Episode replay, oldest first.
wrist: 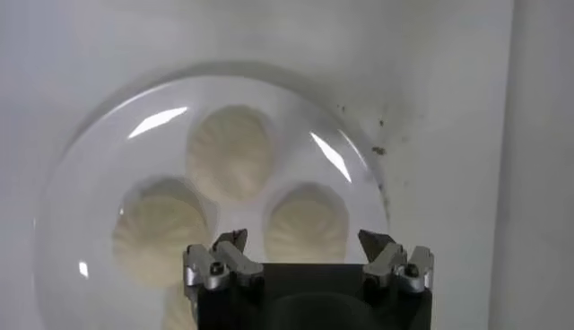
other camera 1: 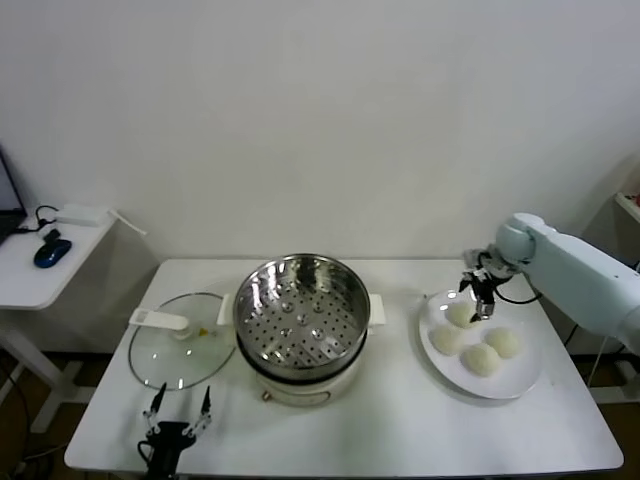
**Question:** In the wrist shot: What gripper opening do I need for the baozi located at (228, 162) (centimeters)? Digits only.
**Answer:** 8.1

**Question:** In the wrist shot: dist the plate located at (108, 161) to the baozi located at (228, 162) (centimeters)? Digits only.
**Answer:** 10.5

